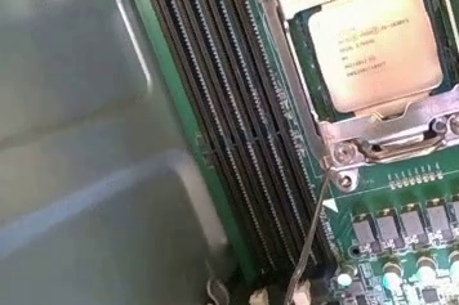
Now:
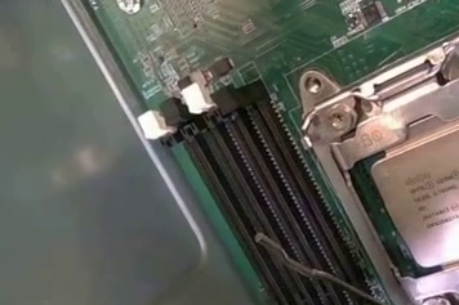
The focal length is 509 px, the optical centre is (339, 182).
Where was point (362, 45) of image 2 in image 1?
out of view
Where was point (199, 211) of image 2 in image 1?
[150, 54]
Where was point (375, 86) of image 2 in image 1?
out of view
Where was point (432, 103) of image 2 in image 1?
out of view
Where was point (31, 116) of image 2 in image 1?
out of view
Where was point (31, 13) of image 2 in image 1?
out of view
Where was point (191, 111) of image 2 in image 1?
out of view
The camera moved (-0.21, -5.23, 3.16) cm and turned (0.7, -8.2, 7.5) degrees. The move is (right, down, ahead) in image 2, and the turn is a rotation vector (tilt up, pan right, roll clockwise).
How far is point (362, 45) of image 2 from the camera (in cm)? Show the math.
Same point in image 1: out of view, so can't triangulate
Depth ≈ 14.9 cm
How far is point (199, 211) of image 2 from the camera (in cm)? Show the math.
Same point in image 1: (150, 54)
Lens distortion: small
Without the rotation = (150, 54) rotated by (-0.7, 8.2, -7.5) degrees = (216, 86)
Parallax in y = 86 - 211 = -125 px
Pixels from centre = 86 - 182 = -96 px
Depth = (focal length × move down - pixels from centre × move ahead) / parallax = (509 × (-5.23) - (-96) × 3.16) / (-125) = (-2662.07 - (-303.36)) / (-125) = -2358.71 / (-125) = 18.9 cm
